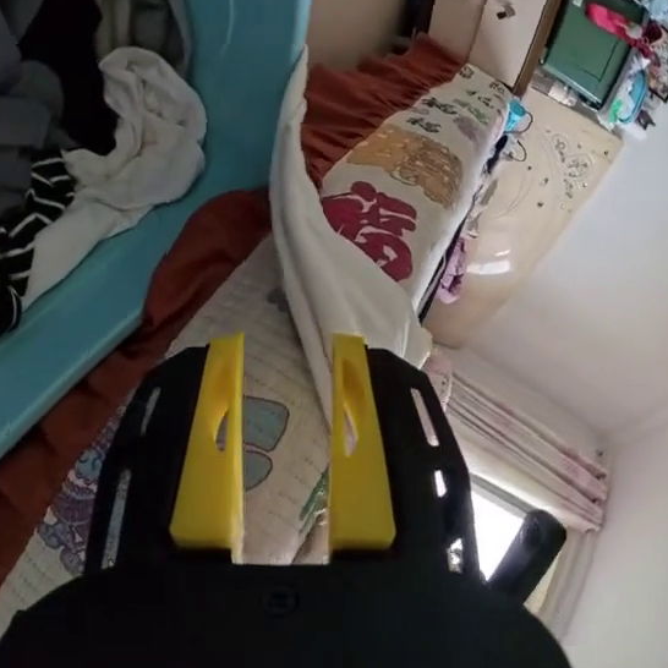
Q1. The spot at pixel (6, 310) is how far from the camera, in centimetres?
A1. I'd say 23.7 cm.

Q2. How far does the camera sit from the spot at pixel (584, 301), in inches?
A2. 89.2 in or so.

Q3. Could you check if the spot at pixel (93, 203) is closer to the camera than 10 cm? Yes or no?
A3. No

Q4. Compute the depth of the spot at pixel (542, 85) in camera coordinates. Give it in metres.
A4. I'd estimate 1.381 m.

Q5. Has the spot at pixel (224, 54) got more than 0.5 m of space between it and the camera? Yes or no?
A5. No

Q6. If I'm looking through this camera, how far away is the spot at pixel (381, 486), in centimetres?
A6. Around 7.3 cm.

